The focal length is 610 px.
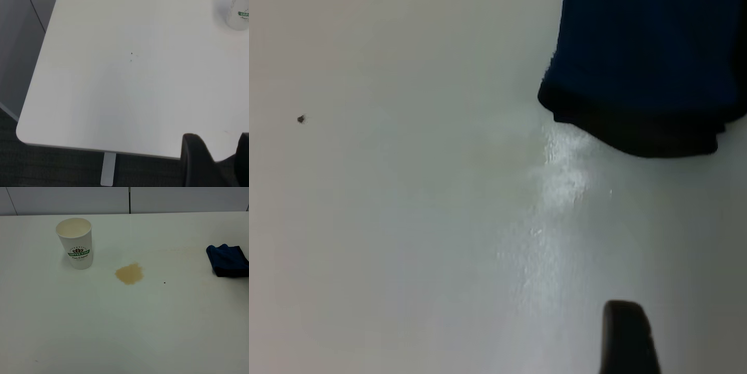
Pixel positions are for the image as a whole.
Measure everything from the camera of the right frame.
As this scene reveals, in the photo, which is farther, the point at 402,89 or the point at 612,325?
the point at 402,89

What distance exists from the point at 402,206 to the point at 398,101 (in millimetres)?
57

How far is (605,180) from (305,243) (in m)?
0.167

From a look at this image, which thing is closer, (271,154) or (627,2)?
(627,2)

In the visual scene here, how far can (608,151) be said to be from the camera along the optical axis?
12.58 inches

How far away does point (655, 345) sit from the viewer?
31.8 cm

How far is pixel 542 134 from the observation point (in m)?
0.323

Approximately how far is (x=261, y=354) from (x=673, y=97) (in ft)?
0.854

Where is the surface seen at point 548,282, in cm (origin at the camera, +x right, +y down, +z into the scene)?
(2.7, 5.1, 32.5)

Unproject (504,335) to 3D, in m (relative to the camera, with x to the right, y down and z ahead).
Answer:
(0.004, 0.080, 0.329)

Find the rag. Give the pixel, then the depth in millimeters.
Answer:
(661, 37), 299 millimeters

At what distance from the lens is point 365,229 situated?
0.337 metres

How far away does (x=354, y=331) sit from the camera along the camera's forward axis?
339 millimetres

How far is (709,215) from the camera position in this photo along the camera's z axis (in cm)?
31.4

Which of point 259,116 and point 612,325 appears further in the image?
point 259,116

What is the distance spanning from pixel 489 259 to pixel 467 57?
109 millimetres

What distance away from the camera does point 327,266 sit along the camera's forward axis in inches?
13.38

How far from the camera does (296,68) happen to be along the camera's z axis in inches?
13.34
